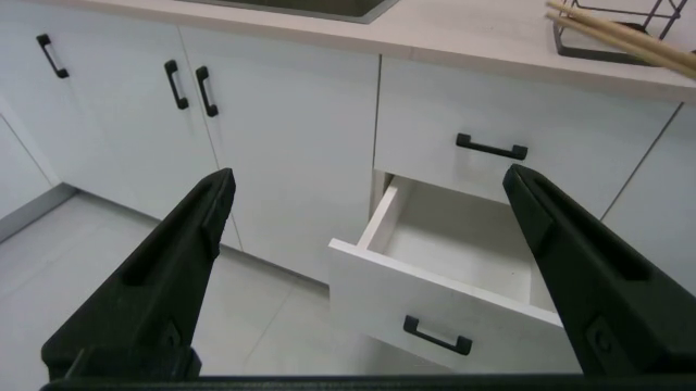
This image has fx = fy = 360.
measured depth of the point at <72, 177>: 116 centimetres
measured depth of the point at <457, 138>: 53 centimetres
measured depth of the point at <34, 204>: 118 centimetres
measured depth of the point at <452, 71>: 49 centimetres
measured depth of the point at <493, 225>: 78 centimetres
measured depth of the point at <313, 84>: 59 centimetres
